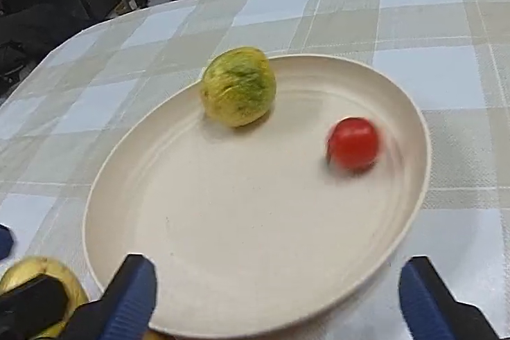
(1) If you slide a card upward over the picture from the bottom, which of the yellow-green fruit at x=239, y=87 or the small red tomato at x=353, y=142 disappears sooner?
Solution: the small red tomato
(2) If this image were mirrored top-to-bottom, would the yellow-green fruit at x=239, y=87 then be to the right or left of the small red tomato at x=353, y=142?
Solution: left
